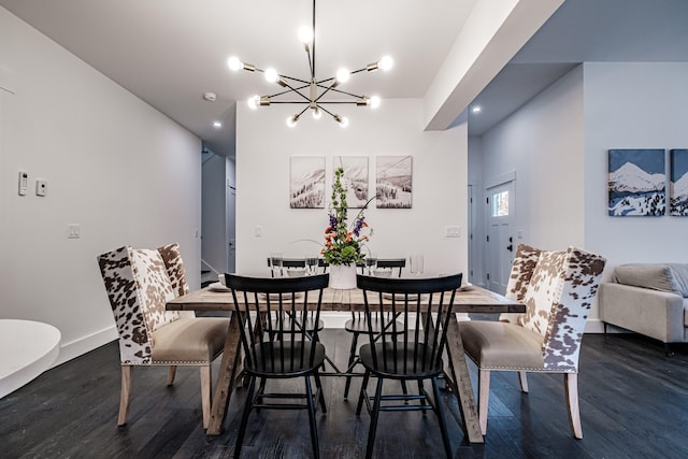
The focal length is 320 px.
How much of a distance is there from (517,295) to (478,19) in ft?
5.94

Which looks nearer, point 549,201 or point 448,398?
point 448,398

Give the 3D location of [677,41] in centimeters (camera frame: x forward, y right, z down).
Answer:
(292, 309, -174)

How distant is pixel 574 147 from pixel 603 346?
6.71 ft

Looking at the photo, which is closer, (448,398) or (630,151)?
(448,398)

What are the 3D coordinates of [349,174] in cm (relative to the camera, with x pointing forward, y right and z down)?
(368, 7, -64)

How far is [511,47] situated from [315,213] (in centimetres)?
240

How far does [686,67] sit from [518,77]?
1.62 meters

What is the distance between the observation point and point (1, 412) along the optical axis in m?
1.83

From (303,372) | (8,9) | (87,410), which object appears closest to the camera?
(303,372)

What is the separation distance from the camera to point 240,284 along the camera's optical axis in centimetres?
139

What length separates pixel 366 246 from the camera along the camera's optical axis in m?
3.70

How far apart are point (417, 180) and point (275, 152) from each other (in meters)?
1.69

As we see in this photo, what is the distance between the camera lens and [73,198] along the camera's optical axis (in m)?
2.78

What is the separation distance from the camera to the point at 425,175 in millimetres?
3676

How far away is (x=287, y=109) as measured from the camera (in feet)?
12.1

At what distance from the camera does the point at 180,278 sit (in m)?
2.17

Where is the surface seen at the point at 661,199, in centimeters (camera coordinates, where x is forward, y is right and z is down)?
(327, 329, -31)

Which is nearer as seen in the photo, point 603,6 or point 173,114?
point 603,6

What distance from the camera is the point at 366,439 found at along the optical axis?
162 centimetres

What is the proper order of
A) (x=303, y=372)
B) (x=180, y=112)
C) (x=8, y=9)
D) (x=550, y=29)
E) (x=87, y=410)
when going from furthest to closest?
(x=180, y=112), (x=550, y=29), (x=8, y=9), (x=87, y=410), (x=303, y=372)

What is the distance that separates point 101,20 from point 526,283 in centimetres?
349

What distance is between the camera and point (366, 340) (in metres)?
3.10
